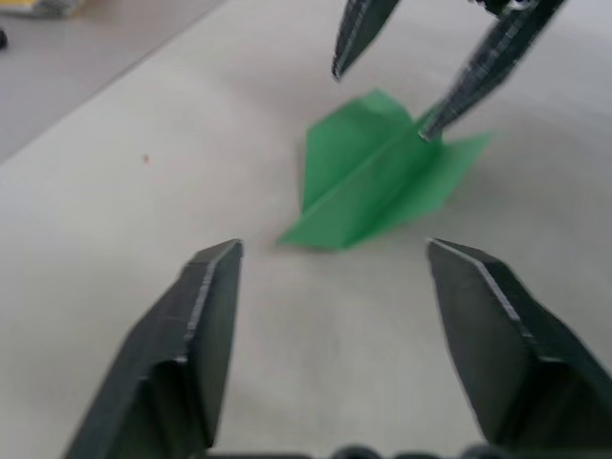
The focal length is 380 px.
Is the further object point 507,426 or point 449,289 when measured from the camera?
point 449,289

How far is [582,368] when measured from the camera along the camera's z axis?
0.056 m

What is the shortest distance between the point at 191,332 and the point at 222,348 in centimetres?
1.5

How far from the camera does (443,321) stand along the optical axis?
0.092 m

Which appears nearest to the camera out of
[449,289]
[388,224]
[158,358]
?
[158,358]

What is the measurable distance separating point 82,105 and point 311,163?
16.8 centimetres

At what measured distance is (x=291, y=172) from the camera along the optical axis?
0.722ft

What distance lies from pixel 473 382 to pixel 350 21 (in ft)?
0.445

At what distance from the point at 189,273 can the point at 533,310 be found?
63mm

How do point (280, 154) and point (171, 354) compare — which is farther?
point (280, 154)

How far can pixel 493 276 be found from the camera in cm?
7.1

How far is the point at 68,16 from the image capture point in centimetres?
27.5

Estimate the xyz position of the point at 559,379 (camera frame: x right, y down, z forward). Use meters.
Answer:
(0.040, 0.024, 0.058)

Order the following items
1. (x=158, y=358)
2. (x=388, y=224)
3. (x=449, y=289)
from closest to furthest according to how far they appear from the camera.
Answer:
(x=158, y=358) → (x=449, y=289) → (x=388, y=224)

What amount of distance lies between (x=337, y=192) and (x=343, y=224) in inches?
0.73

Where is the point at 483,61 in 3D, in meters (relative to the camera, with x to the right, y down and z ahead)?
(0.060, -0.057, 0.127)

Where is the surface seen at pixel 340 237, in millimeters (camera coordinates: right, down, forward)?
(18, 5, 191)

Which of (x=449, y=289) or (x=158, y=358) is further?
(x=449, y=289)

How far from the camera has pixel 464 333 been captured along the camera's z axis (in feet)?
0.259

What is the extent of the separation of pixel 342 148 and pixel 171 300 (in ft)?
0.563

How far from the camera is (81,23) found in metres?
0.273

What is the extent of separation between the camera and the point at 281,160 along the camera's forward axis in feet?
0.738

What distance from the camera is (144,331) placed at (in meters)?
0.062
